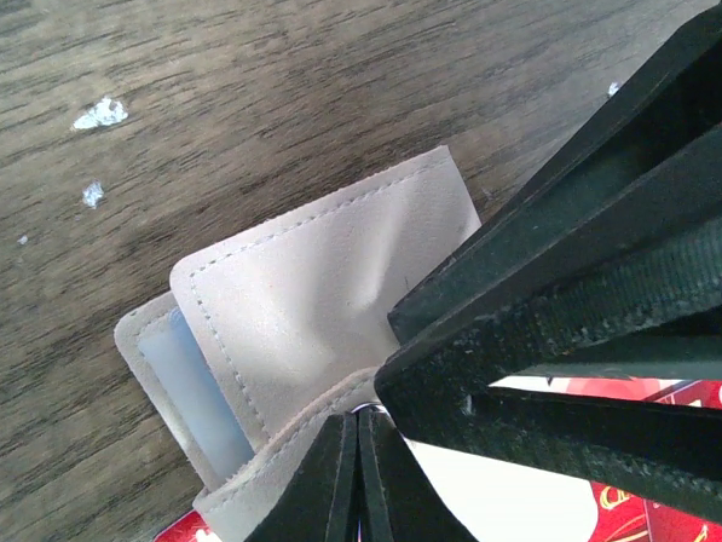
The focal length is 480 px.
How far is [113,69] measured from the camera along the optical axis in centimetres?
9.5

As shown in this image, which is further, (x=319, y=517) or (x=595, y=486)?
(x=595, y=486)

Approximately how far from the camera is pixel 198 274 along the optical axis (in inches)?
3.63

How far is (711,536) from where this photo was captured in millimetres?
164

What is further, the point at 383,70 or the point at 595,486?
the point at 595,486

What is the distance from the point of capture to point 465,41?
125 millimetres

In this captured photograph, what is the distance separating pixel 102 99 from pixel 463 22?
0.091 meters

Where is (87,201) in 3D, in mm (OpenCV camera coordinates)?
(-55, -14, 94)

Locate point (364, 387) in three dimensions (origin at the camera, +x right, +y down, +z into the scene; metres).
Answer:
(0.001, 0.024, 0.098)

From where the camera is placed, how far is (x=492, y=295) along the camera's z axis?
69mm

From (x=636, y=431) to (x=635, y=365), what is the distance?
22mm

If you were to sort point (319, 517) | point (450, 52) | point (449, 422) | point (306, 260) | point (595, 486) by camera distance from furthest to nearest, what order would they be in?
1. point (595, 486)
2. point (450, 52)
3. point (306, 260)
4. point (449, 422)
5. point (319, 517)

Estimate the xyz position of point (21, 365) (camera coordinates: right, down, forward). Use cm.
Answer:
(-6.6, 1.9, 9.1)

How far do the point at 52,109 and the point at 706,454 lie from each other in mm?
126

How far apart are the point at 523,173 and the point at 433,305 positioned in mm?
60

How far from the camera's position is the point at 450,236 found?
0.381 ft

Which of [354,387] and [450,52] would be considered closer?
[354,387]

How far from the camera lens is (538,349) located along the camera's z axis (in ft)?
0.206

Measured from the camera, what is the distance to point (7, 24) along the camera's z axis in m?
0.089

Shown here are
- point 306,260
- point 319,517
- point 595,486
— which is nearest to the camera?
point 319,517

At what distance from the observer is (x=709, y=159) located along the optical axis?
50 mm

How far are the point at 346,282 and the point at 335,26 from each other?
0.202 ft

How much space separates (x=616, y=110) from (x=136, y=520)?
0.122 metres
